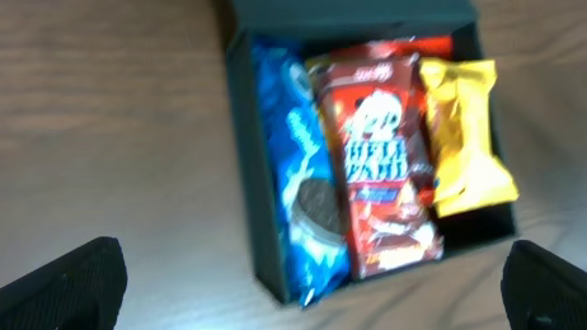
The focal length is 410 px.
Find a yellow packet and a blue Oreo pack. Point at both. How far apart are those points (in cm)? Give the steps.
Yellow packet: at (475, 185), depth ≈ 30.8 cm
Blue Oreo pack: at (311, 227), depth ≈ 25.4 cm
Offset across the image ≈ 12.4 cm
Depth offset = 30.8 - 25.4 = 5.4 cm
Total distance = √(offset across the image² + depth offset²) = √(12.4² + 5.4²) = 13.5 cm
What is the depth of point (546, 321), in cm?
7.8
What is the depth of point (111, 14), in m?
0.316
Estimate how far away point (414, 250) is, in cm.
27.5
